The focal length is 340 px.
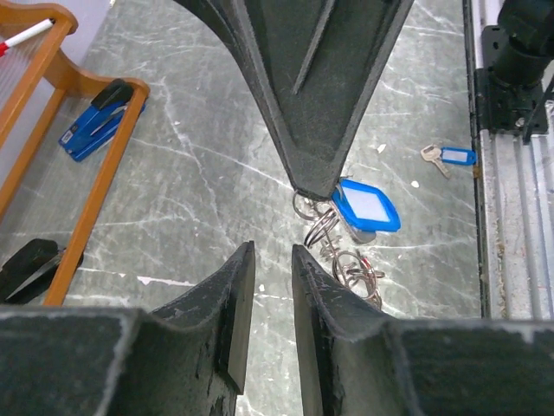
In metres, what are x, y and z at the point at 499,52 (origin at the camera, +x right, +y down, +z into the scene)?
(0.311, -0.219, 0.466)

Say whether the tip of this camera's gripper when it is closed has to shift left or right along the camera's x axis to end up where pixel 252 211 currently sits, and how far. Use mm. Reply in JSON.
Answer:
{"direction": "left", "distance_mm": 35}

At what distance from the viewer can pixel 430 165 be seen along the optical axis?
45.9 cm

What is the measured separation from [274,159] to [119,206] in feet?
0.82

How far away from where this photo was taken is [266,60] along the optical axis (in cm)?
10.8

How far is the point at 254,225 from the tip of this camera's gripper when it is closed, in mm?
319

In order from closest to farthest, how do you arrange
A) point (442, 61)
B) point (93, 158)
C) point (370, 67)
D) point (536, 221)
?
point (370, 67), point (536, 221), point (442, 61), point (93, 158)

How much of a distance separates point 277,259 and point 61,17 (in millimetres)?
447

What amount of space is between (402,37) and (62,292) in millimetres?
652

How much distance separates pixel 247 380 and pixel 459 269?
0.923 feet

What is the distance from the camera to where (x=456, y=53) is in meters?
0.53

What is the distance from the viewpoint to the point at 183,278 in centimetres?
45.3

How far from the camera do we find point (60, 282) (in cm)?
45.7

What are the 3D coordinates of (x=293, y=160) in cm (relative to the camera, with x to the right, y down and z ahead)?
(0.5, -1.6, 10.8)

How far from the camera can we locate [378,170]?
1.538 ft

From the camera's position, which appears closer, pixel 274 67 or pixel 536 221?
pixel 274 67

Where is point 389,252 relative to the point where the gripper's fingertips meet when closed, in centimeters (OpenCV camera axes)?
(14.0, 3.4, 27.2)

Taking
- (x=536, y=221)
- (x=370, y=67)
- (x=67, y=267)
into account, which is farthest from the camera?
(x=67, y=267)

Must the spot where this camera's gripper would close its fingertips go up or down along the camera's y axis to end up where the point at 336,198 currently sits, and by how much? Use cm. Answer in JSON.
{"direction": "up", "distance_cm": 2.3}

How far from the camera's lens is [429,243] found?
0.42 meters

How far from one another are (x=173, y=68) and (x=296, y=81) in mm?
592

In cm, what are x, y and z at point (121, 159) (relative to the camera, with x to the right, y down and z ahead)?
(-25.5, -8.4, 55.5)

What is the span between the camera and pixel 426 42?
54.8cm

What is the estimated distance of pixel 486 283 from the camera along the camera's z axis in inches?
15.44

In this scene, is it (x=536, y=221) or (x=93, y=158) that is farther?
(x=93, y=158)

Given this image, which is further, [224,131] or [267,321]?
[224,131]

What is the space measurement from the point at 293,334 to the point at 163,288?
0.18 metres
